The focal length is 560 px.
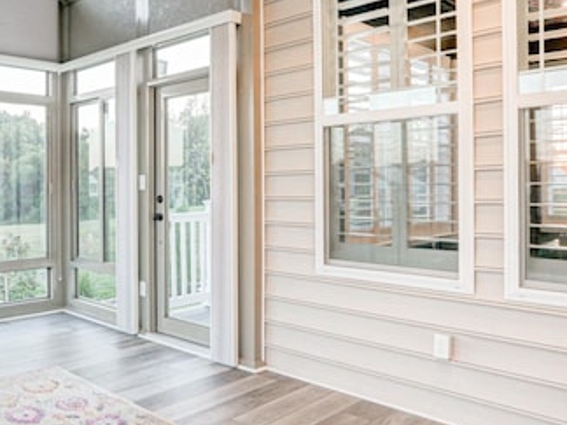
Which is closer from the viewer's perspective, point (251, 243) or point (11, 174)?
point (251, 243)

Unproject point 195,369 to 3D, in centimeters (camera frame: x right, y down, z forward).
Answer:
(-62, 108, 390)

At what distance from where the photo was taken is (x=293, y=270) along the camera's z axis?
152 inches

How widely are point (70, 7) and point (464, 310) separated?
176 inches

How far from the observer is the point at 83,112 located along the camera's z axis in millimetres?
5265

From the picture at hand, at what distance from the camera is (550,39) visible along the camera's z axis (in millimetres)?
2871

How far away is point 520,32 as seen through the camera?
9.62ft

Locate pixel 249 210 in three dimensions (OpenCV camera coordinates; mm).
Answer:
(-255, -16, 3970)

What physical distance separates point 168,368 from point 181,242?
1158 mm

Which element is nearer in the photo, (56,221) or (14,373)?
(14,373)

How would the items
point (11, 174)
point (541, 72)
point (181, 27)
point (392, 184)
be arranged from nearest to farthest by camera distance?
point (541, 72), point (392, 184), point (181, 27), point (11, 174)

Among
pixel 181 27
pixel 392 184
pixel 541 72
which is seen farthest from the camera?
pixel 181 27

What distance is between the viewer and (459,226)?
317cm

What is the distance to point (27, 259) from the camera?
519 centimetres

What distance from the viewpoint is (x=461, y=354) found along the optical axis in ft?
10.5

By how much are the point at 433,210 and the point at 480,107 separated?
0.60m

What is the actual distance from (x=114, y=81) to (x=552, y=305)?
12.2ft

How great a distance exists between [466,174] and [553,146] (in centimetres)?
40

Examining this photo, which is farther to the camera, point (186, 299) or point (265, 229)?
point (186, 299)

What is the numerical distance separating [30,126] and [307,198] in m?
3.09

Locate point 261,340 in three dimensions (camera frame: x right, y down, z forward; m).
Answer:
(-0.17, 0.88, 3.99)

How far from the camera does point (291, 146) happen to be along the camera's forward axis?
3.82 m

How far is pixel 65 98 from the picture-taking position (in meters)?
5.35
